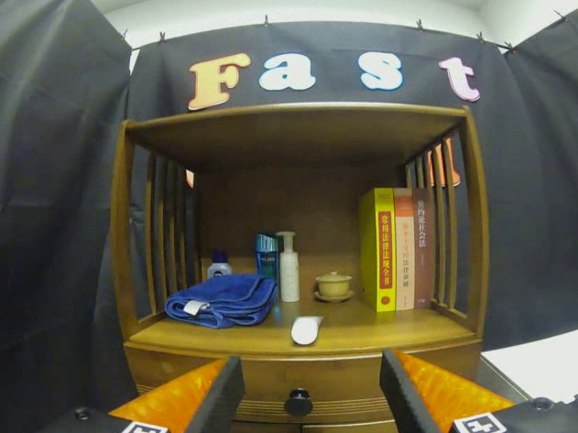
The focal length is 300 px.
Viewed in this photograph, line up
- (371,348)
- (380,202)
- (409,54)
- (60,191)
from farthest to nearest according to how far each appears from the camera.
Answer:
1. (409,54)
2. (60,191)
3. (380,202)
4. (371,348)

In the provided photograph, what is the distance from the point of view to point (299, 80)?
4.106 ft

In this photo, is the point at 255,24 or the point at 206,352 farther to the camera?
the point at 255,24

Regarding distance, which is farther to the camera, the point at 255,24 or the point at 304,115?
the point at 255,24

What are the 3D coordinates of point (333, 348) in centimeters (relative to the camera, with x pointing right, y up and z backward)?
(6.8, -23.6, -41.5)

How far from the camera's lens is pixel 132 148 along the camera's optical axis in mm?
487

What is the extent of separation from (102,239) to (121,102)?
780mm

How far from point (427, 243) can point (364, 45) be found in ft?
4.248

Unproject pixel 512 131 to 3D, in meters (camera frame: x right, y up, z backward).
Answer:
(1.075, 0.501, -1.072)

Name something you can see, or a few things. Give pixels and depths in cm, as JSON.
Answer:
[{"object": "shut drawer", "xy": [301, 386], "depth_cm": 39.1}]

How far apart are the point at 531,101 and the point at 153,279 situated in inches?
74.18

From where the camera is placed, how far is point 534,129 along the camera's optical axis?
41.03 inches

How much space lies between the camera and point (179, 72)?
131.2 cm

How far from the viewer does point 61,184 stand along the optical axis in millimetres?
803

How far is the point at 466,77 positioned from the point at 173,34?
67.93 inches

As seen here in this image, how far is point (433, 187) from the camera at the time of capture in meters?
0.613

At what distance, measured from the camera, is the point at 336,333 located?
18.93 inches

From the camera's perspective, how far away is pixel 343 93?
4.014 feet
